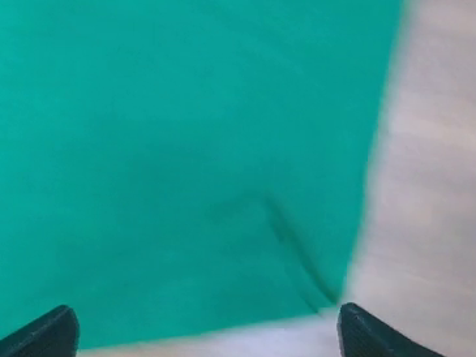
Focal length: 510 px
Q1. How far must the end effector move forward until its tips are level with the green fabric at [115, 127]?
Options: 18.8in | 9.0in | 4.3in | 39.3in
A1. 4.3in

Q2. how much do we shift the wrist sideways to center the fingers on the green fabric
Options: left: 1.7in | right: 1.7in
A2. left: 1.7in

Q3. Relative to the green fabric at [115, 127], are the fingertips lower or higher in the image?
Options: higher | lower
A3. lower

